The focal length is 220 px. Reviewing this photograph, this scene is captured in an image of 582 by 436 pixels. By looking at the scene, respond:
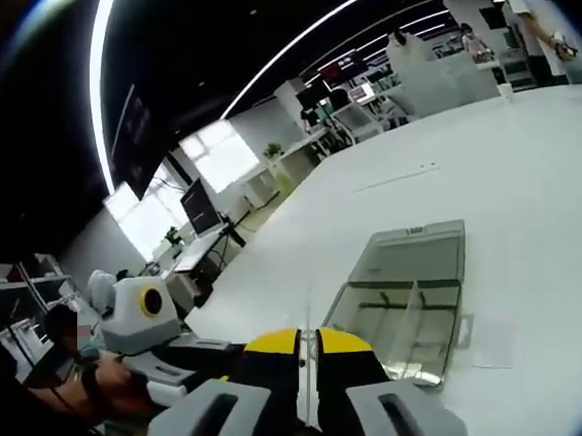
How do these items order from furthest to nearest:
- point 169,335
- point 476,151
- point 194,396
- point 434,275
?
point 476,151 > point 434,275 > point 169,335 > point 194,396

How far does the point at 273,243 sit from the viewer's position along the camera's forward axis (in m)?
0.733

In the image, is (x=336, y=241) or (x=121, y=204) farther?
(x=121, y=204)

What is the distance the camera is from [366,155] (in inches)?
35.14

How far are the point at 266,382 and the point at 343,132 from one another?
452.4 cm

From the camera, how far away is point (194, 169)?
4797mm

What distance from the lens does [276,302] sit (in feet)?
1.430

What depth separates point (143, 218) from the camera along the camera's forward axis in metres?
3.807

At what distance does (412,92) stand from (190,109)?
14.307ft

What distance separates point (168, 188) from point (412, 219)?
4.842m

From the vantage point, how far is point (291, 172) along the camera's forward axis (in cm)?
436.5

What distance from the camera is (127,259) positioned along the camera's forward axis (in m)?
3.431

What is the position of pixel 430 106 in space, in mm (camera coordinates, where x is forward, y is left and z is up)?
(852, -708, 599)

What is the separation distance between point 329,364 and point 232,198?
533.7cm

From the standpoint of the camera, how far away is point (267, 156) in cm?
478.6

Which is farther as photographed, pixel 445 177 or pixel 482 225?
pixel 445 177

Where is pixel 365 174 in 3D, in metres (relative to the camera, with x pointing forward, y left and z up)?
(0.720, -0.257, 0.156)
